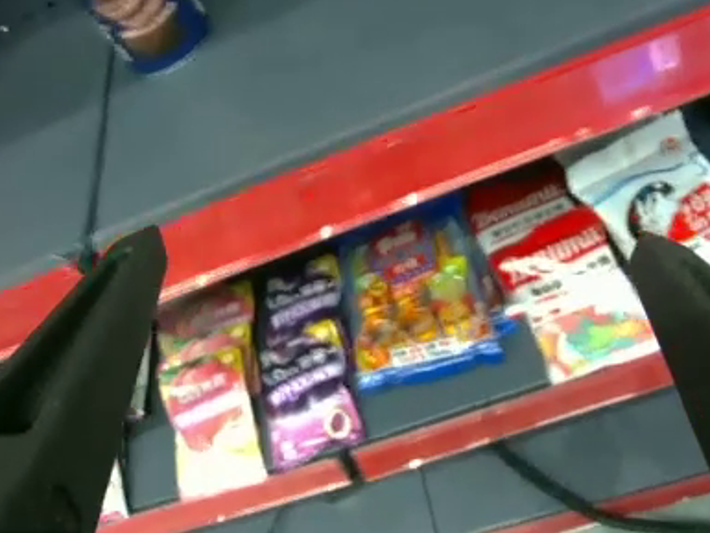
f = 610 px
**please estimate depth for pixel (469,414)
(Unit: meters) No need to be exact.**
Maybe 0.63 m.

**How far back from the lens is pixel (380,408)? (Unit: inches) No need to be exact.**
About 26 in from the camera.

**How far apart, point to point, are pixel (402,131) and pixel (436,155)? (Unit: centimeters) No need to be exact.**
Looks like 2 cm.

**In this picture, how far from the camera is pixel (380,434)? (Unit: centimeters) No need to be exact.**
The camera is 65 cm from pixel (380,434).

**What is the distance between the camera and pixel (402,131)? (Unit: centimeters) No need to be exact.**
I'd say 30 cm.

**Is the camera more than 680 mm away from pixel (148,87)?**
no

